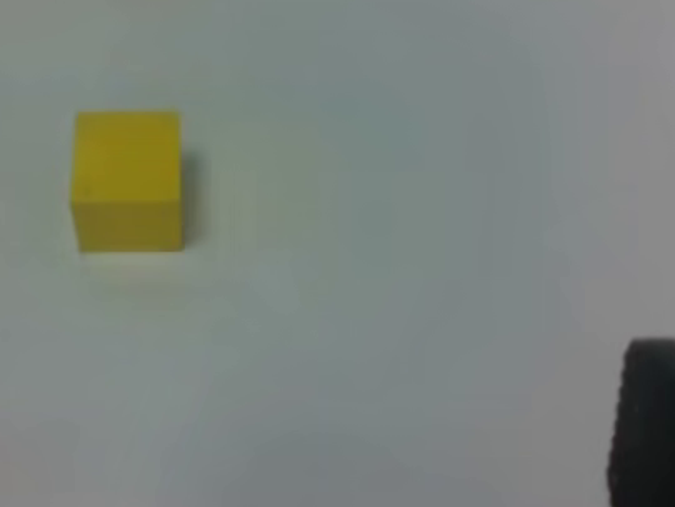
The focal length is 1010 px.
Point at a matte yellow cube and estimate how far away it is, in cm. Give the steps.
Location: (129, 152)
Endpoints: (126, 112), (126, 250)
Size in the image = 250 - 112 = 138 px
Real size: about 5.1 cm
Distance from the camera = focal length * real size / size in the image = 1010 * 5.1 / 138 = 37.3 cm
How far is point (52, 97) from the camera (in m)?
0.426
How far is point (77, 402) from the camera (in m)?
0.348
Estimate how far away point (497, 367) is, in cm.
36.0
